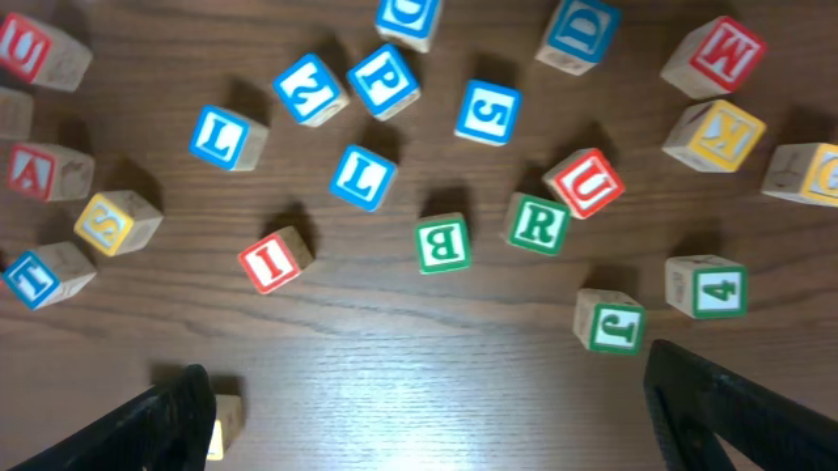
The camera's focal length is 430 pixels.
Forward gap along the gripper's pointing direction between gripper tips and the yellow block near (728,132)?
~6.4 inches.
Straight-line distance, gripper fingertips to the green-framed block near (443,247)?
~6.3 inches.
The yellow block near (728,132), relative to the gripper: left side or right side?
Right.
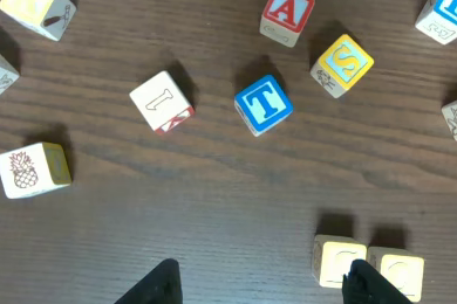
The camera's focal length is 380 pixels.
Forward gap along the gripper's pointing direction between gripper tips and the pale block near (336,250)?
~5.0 inches.
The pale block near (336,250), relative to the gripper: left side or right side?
Right.
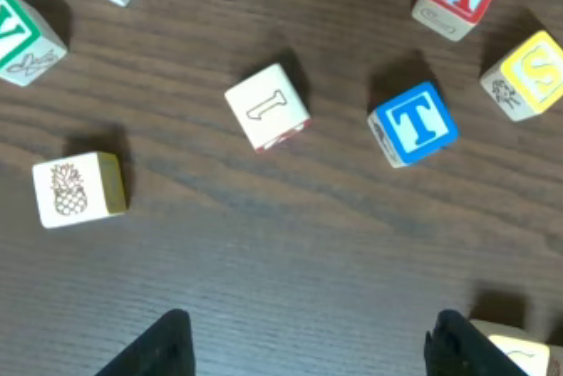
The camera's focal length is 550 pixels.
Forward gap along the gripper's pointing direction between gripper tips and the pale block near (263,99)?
~6.5 inches.
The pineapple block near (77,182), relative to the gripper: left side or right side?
Left.
